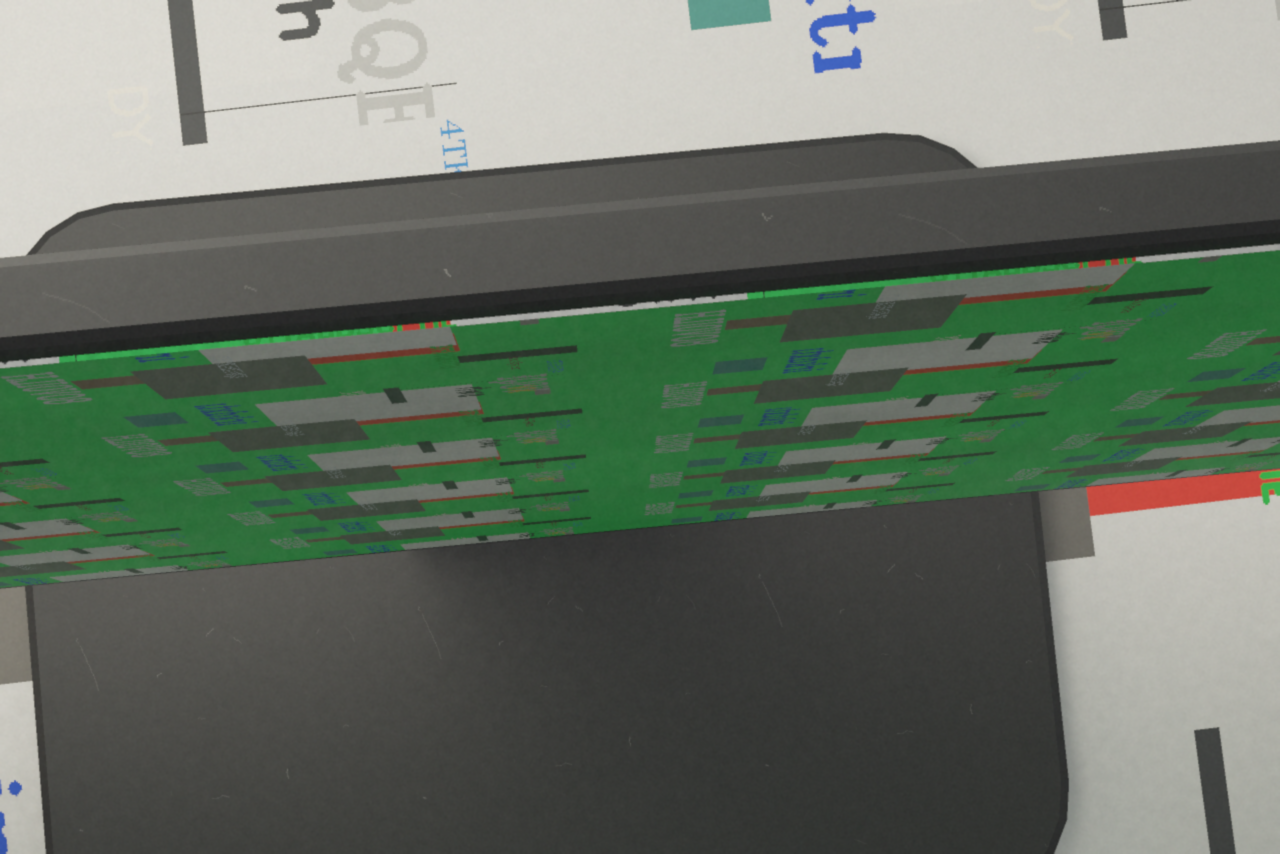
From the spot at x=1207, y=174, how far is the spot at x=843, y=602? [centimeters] 44.6 cm
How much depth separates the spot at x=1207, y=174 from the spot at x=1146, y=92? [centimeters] 46.3 cm
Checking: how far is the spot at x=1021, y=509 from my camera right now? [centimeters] 73.9 cm
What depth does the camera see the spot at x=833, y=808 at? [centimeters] 73.2 cm
